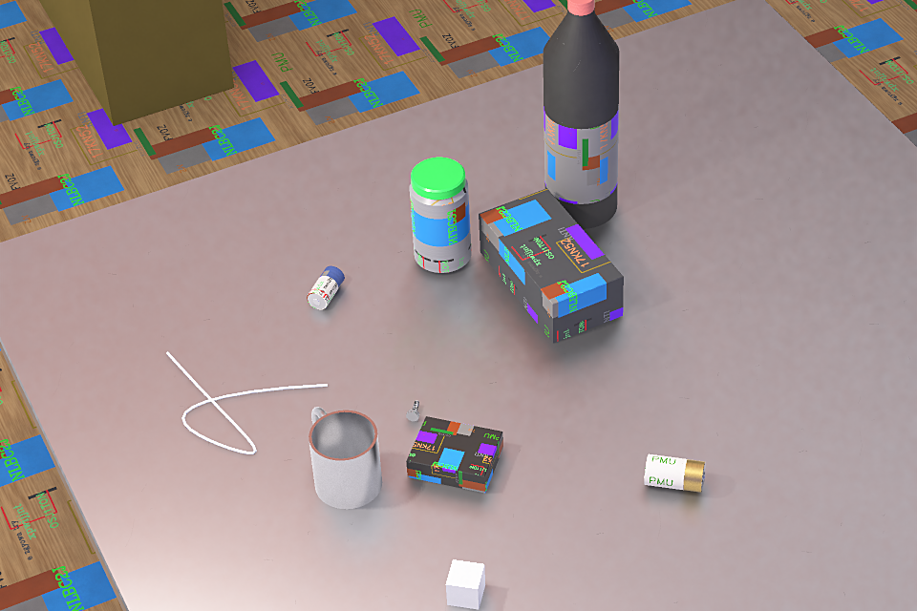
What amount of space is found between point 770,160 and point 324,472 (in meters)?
0.76

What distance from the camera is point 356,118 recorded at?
13.624 feet

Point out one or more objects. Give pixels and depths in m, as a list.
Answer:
- bottle [582,115]: 2.451 m
- battery [674,473]: 2.241 m

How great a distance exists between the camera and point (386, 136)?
8.912ft

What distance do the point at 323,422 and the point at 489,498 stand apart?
195 millimetres

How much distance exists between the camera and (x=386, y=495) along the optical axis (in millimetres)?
2273

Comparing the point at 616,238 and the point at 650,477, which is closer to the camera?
the point at 650,477

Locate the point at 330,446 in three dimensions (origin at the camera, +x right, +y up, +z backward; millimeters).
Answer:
(-137, -152, -2288)

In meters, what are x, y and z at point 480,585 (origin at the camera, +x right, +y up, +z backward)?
(0.023, -0.284, -2.151)

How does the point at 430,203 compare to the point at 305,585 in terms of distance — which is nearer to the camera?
the point at 305,585

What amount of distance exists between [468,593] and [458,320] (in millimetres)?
424

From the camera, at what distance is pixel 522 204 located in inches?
98.90

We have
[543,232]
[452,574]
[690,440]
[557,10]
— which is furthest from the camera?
[557,10]

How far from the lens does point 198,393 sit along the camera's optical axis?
239.5 centimetres

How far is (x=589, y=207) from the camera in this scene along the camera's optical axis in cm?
254.9

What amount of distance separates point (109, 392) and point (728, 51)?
0.96 meters

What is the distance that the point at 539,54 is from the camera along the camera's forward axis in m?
4.28

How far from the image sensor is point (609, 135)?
2.49 meters
